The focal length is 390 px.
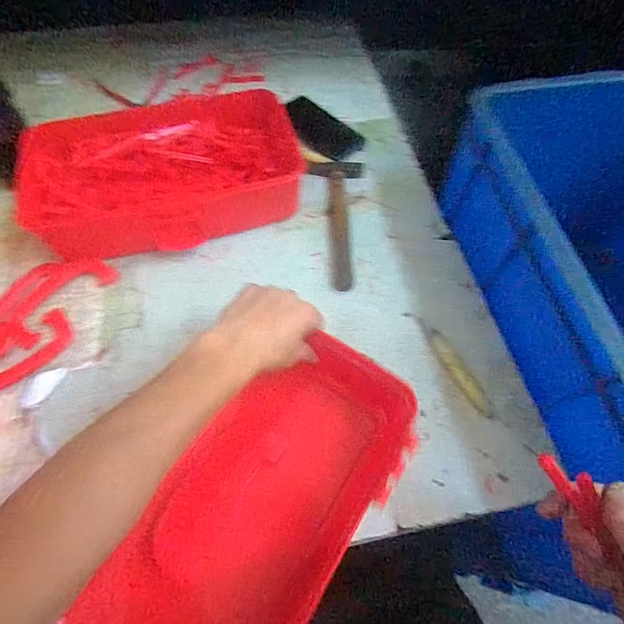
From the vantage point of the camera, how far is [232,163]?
565 mm

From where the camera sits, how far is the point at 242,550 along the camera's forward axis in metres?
0.371

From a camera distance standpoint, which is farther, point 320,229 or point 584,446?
point 320,229

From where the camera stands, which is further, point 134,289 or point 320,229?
point 320,229

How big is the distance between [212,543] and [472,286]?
16.85 inches

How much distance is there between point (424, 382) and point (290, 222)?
28.9cm

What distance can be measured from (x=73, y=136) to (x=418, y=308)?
1.709 ft

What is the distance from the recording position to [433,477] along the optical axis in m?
0.402

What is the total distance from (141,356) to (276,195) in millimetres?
286

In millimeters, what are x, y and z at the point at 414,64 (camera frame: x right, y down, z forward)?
(198, -476, 747)

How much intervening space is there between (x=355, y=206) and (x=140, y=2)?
0.557 meters

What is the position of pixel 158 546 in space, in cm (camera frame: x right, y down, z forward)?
(-14.2, 21.8, 36.0)

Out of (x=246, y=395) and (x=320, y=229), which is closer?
(x=246, y=395)

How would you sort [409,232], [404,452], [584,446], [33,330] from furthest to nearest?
1. [409,232]
2. [33,330]
3. [584,446]
4. [404,452]

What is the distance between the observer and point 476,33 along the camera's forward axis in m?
0.704

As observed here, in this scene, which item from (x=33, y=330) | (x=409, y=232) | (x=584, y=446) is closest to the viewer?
(x=584, y=446)

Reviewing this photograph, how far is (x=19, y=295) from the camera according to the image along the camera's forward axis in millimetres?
488

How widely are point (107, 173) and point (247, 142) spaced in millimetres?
199

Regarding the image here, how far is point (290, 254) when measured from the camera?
1.775ft

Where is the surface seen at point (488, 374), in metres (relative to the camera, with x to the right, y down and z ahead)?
(0.208, 0.074, 0.458)

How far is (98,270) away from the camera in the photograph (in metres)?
0.507

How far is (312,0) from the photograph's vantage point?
0.752m

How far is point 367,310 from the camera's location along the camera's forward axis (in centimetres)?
49.9
